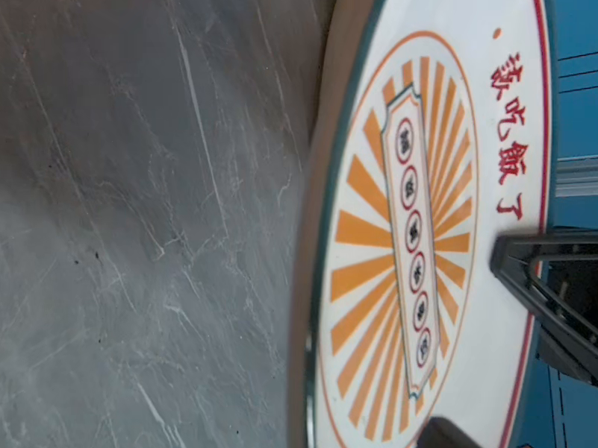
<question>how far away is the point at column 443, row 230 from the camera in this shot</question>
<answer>7.9 inches.</answer>
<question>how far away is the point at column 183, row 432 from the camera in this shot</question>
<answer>11.5 inches.</answer>
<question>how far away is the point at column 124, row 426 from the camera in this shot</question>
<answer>9.8 inches.</answer>
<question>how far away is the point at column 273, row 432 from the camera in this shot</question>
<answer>15.4 inches.</answer>
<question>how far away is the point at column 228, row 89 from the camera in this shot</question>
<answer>13.8 inches.</answer>
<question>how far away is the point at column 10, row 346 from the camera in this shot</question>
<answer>7.4 inches.</answer>
